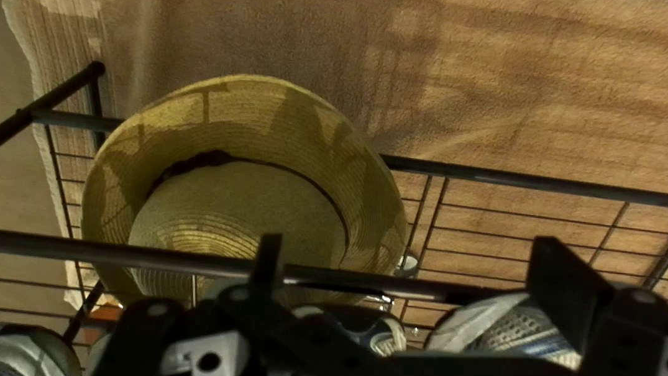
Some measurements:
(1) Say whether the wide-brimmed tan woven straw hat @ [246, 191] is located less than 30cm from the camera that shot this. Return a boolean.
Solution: False
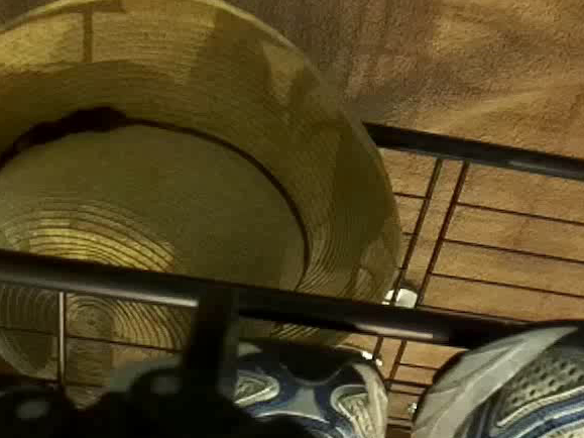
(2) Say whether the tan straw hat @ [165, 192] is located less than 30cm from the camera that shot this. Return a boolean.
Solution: False
